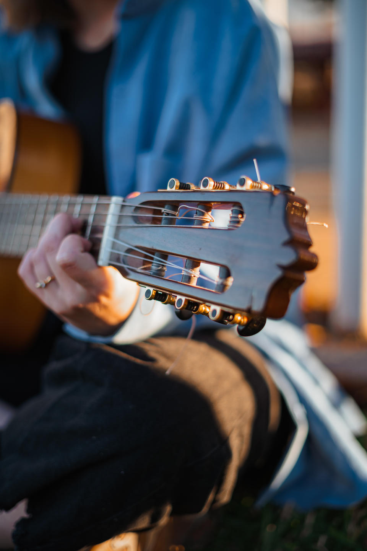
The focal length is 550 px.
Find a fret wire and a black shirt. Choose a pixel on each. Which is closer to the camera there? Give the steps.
Fret wire: at (16, 223), depth: about 52.5 cm
Black shirt: at (85, 105), depth: about 64.9 cm
Comparison: 52.5 < 64.9
Closer to the camera: fret wire
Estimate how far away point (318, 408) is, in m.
0.45
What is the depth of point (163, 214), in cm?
32.8
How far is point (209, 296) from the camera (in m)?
0.28
